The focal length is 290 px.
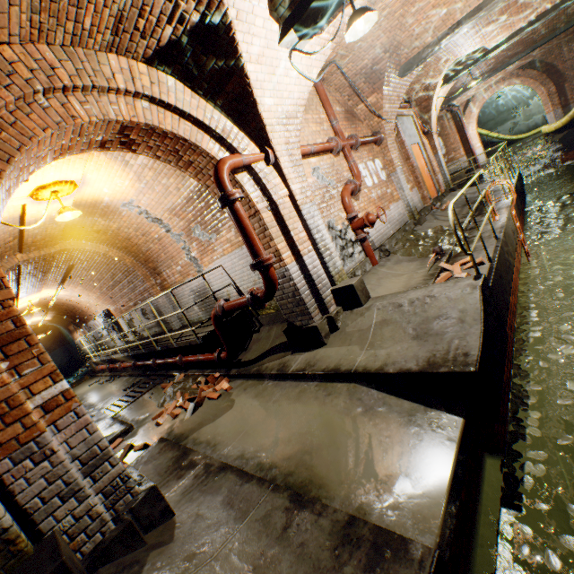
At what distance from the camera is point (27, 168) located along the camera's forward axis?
303 centimetres

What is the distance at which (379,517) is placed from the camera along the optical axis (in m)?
2.30

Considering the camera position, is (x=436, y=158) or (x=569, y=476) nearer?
(x=569, y=476)

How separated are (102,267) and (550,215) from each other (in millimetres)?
22827

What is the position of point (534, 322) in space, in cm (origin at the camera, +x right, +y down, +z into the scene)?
(562, 81, 653)

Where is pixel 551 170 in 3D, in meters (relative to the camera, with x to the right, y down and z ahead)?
(14.27, -6.28, 15.51)

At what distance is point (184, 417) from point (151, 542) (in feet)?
9.59

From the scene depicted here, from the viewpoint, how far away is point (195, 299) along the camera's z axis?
8.55 metres

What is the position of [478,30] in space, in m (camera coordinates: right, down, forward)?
(5.67, -7.58, 8.49)

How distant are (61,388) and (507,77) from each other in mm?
23999

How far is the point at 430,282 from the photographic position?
497 centimetres

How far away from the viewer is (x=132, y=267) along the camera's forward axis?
364 inches

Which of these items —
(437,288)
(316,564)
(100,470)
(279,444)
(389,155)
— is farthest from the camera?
(389,155)

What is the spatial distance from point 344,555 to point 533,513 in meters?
3.06

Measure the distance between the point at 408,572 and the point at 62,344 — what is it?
107 feet

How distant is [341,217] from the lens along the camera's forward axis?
6.17 meters

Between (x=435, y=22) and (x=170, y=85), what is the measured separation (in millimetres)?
6142

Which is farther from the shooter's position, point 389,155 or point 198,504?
point 389,155

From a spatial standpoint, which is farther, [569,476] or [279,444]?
[569,476]

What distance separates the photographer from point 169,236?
7.51 m

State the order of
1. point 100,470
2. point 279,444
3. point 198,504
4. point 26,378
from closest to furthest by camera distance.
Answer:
point 26,378 < point 100,470 < point 198,504 < point 279,444

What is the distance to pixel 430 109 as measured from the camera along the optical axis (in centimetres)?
1131

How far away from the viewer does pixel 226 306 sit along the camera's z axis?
203 inches
